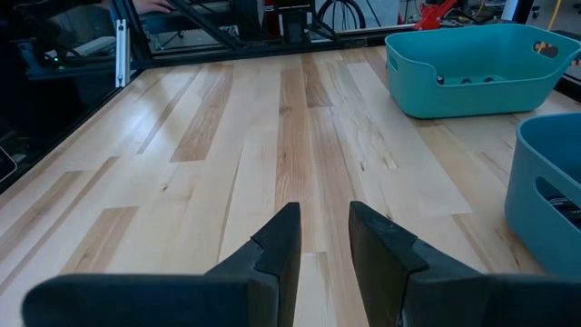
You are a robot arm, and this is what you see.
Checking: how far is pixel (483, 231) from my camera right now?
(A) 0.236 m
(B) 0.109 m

(A)

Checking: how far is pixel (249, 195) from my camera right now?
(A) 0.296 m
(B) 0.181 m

(A)

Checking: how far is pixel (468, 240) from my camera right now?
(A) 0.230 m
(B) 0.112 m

(A)

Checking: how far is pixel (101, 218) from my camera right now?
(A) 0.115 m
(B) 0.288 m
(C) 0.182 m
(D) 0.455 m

(B)

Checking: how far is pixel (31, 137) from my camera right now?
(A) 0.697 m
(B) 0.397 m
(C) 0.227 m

(B)

